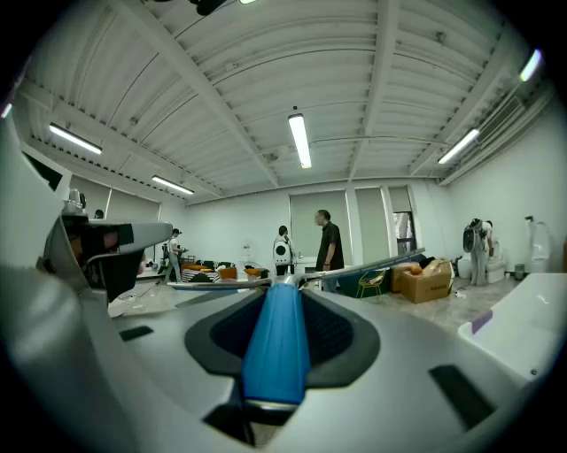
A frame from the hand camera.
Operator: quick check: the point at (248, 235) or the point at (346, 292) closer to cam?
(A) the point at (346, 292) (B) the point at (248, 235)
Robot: A
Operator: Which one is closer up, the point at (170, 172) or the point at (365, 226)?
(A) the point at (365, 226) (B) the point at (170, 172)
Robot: B
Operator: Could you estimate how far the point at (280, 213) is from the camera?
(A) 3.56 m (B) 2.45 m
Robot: A
